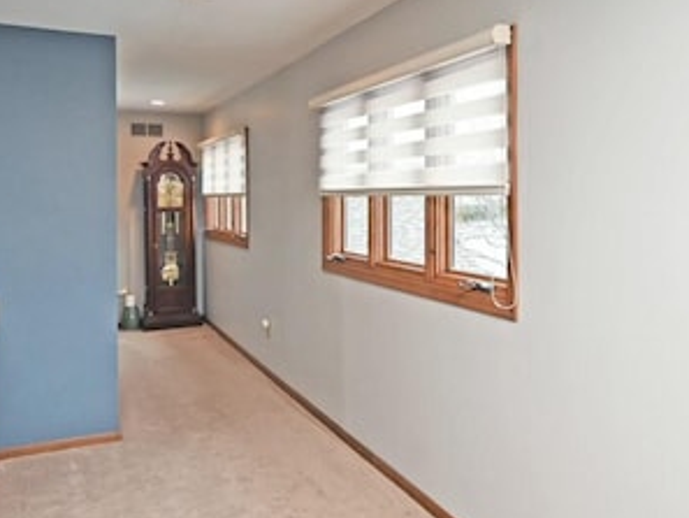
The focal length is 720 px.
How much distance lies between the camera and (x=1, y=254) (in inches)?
151

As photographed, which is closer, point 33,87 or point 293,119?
point 33,87

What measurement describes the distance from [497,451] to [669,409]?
86 cm

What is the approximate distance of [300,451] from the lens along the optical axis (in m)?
3.83

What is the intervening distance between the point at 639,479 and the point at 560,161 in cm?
94

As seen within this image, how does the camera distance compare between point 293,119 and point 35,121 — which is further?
point 293,119

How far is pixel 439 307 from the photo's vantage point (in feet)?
9.79

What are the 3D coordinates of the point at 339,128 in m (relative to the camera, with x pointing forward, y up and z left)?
(3.79, 0.70, 0.02)

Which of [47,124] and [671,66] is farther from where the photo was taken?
[47,124]

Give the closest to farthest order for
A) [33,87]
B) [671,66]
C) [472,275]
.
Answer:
[671,66] → [472,275] → [33,87]

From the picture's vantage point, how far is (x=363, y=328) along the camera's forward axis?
3.71 m

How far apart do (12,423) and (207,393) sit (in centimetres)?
132

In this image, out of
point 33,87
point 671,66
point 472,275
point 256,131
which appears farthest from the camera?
point 256,131

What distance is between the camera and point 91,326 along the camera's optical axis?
4.04 meters

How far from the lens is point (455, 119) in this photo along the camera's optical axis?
8.94ft

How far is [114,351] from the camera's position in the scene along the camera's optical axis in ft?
13.4

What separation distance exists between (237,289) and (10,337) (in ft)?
8.03

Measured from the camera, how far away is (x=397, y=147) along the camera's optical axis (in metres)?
3.14

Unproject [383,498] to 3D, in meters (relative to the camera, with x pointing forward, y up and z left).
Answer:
(3.23, -1.04, -0.18)

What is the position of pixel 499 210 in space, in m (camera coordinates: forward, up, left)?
(2.68, 0.19, -0.59)

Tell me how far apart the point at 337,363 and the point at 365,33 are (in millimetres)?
1788

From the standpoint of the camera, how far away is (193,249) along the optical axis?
7385 millimetres

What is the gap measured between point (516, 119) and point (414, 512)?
1.71 m
